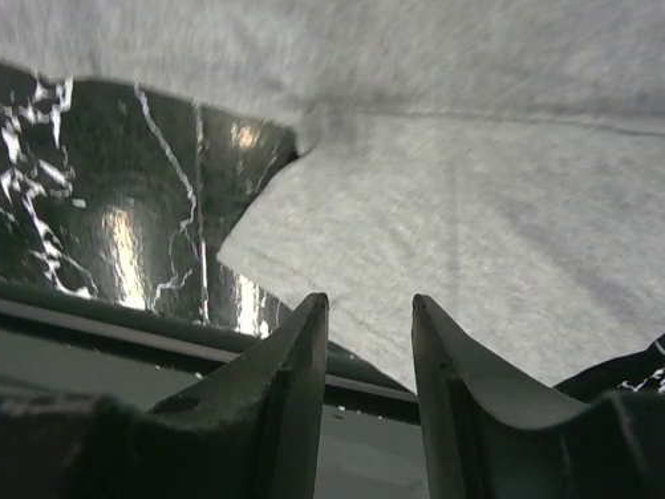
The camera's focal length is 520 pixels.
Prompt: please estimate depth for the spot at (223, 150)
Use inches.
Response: 8.4 in

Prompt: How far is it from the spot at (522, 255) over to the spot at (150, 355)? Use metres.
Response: 0.216 m

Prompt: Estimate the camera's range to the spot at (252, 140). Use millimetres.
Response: 208 mm

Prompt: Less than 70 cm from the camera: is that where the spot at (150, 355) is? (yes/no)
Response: Yes

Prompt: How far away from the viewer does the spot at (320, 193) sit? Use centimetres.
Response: 21.6 cm

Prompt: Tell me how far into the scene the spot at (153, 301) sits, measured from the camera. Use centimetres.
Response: 28.0 cm

